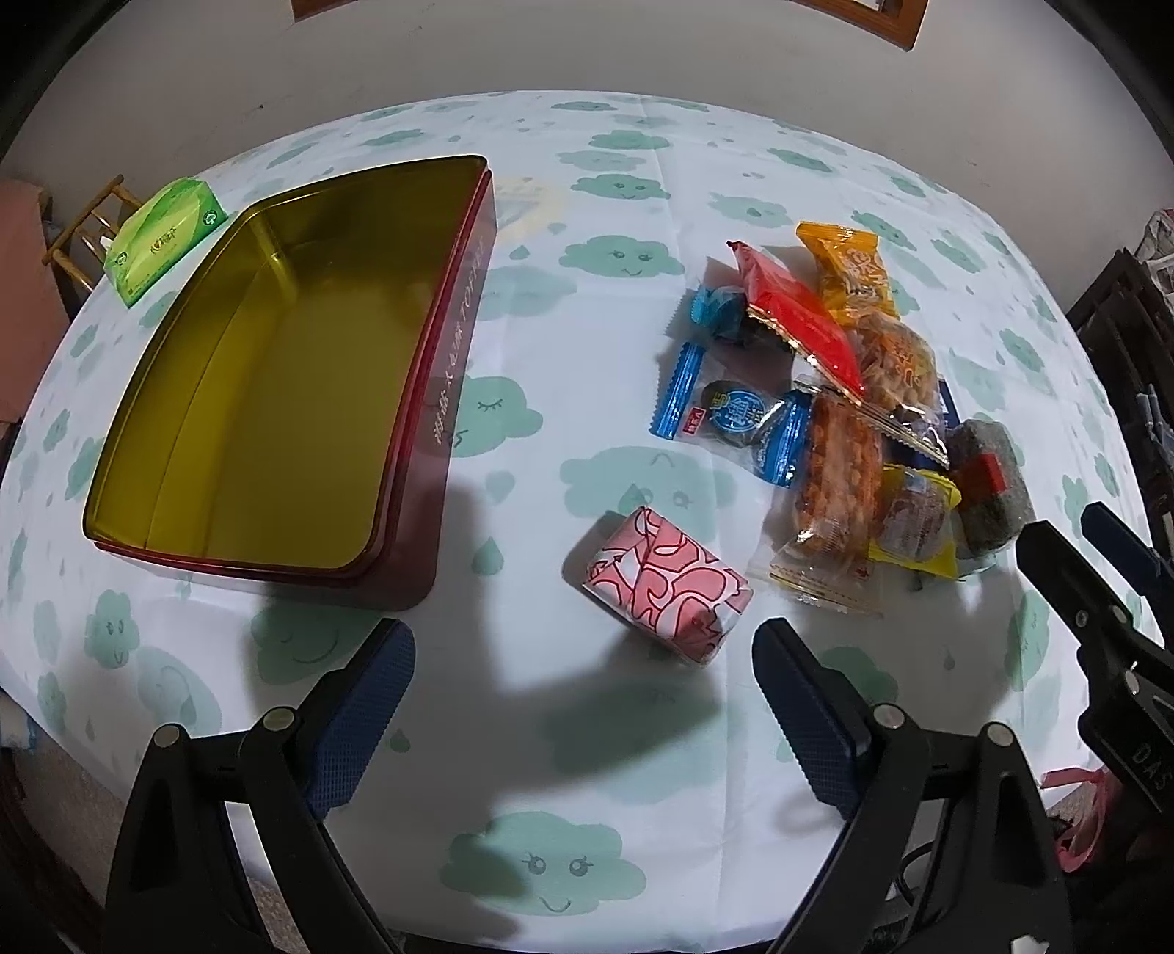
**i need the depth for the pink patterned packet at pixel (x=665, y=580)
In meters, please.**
0.136

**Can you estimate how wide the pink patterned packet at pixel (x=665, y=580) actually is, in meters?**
0.033

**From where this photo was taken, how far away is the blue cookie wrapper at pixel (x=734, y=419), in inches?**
6.7

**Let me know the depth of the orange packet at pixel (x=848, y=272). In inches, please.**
8.1

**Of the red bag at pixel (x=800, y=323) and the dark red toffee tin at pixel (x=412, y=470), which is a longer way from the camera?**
red bag

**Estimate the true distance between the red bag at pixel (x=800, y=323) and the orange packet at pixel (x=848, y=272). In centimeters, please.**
10.9

